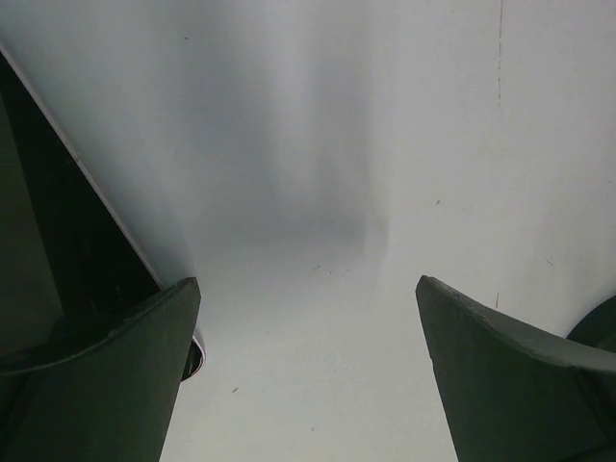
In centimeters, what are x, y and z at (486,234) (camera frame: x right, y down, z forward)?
(9.2, 0.0, 19.6)

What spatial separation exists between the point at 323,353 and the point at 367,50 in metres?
0.14

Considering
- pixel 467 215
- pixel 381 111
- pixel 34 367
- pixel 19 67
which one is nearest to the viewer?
pixel 34 367

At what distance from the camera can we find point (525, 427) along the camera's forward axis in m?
0.07

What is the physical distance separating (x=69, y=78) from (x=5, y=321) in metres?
0.09

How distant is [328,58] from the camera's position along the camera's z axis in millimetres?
139

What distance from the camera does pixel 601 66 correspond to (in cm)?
18.1

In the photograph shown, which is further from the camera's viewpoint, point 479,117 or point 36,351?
point 479,117

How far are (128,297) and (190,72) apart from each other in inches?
3.42

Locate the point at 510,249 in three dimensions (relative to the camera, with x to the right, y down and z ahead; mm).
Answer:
(110, 9, 206)

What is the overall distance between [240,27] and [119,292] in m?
0.11

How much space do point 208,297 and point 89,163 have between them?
2.68 inches

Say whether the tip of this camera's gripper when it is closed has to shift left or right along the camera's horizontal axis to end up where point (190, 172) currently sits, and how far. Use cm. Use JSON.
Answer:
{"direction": "left", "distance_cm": 4.3}

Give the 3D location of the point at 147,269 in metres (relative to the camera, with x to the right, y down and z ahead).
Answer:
(-0.063, 0.013, 0.144)

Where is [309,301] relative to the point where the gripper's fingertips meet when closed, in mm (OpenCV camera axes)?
(1, 14, 26)

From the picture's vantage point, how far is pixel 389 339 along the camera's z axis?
0.658ft

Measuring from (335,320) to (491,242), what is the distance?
9.4cm

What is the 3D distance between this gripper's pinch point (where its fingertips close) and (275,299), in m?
0.03

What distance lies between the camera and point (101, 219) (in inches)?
5.18

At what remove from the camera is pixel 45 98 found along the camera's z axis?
116 millimetres

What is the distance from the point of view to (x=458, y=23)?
15.0 cm

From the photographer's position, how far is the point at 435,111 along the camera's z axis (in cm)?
16.1

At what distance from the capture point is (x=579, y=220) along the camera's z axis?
0.22 meters

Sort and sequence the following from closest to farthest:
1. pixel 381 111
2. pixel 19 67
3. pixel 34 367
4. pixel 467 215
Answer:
pixel 34 367 → pixel 19 67 → pixel 381 111 → pixel 467 215

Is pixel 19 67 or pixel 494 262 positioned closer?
pixel 19 67

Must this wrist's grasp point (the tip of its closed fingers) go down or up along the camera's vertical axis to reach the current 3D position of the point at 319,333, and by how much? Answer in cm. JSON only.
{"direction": "down", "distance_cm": 3.1}

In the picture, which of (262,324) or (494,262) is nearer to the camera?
(262,324)
